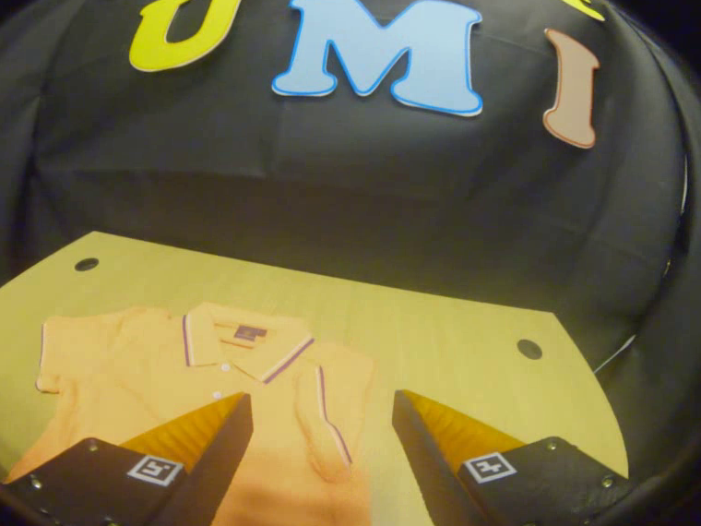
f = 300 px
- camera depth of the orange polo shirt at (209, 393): 26.3 centimetres.
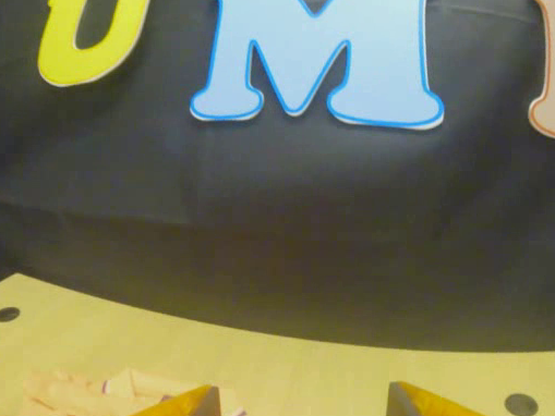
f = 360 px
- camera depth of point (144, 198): 53.1 centimetres.
